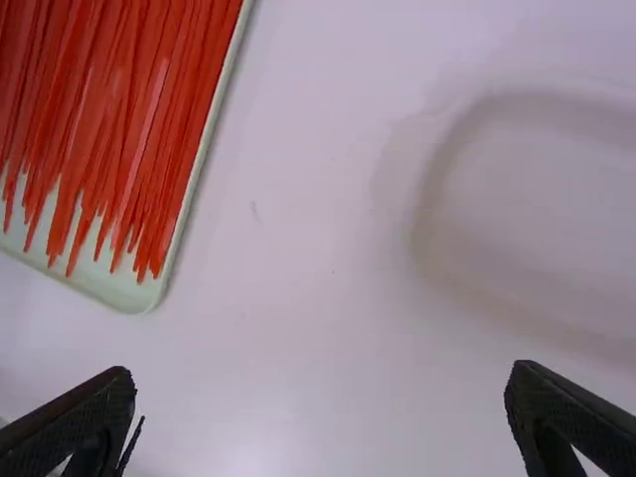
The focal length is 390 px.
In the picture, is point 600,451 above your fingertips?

No.

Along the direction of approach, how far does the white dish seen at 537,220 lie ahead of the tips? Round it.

0.16 m.

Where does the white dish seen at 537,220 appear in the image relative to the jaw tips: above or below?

Above.

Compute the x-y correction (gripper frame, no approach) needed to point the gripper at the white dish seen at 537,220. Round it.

0.14 m to the right, 0.02 m down.

